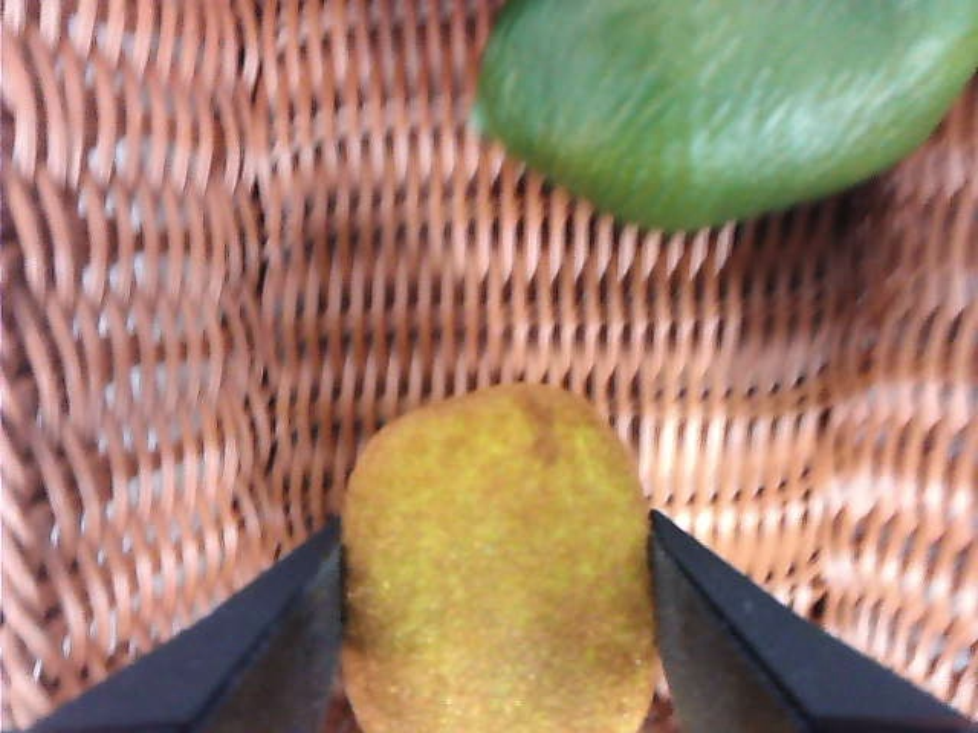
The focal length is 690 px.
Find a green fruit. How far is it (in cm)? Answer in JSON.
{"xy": [718, 100], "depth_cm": 10.4}
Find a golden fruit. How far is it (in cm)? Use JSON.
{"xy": [497, 558], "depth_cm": 10.3}
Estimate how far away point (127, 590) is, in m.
0.138
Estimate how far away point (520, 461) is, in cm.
10.6
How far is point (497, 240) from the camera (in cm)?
16.0
